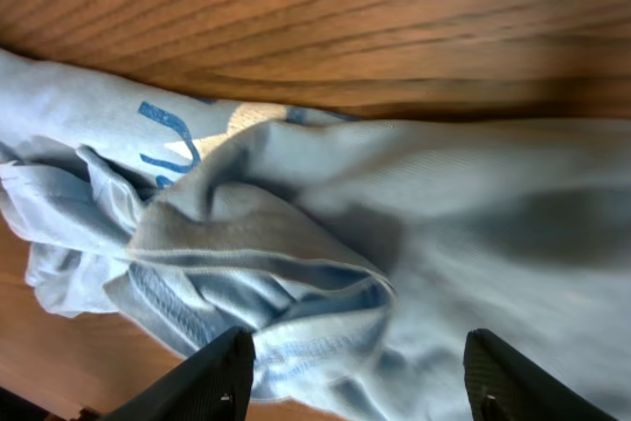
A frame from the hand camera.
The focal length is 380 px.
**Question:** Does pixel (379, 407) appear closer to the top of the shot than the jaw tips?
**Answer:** no

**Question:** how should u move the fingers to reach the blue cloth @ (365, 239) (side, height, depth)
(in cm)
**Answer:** 0.3 cm to the right, then 0.1 cm up, then 5.3 cm forward

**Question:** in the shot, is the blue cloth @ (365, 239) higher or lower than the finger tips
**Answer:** higher

